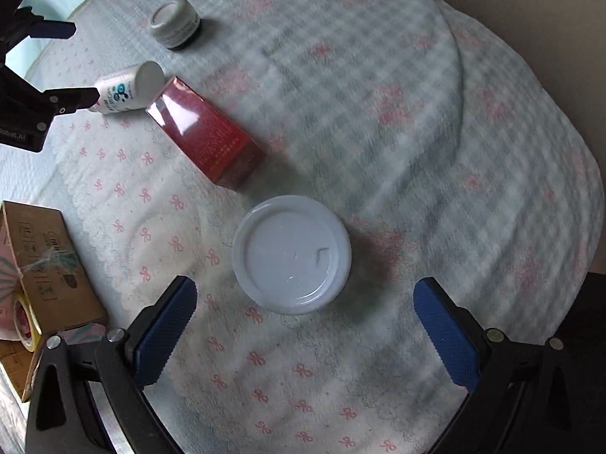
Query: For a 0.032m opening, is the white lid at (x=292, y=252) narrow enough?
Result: No
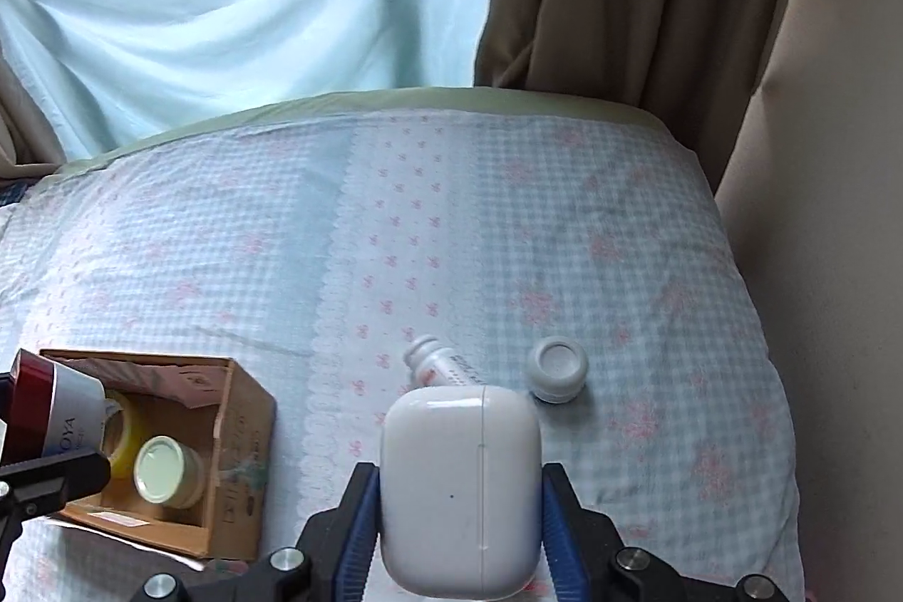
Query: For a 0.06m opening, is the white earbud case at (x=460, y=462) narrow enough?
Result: Yes
